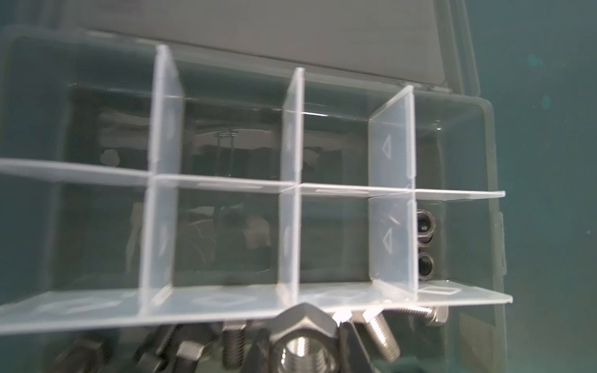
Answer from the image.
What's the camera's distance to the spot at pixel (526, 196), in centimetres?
~24.9 cm.

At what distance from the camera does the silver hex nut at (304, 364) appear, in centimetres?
~8.3 cm.

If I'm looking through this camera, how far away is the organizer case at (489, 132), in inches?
~7.6 in.

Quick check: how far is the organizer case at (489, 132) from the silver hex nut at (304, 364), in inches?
~7.8 in.

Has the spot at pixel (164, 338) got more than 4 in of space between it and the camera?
Yes.

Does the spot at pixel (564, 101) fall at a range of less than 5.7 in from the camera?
No.

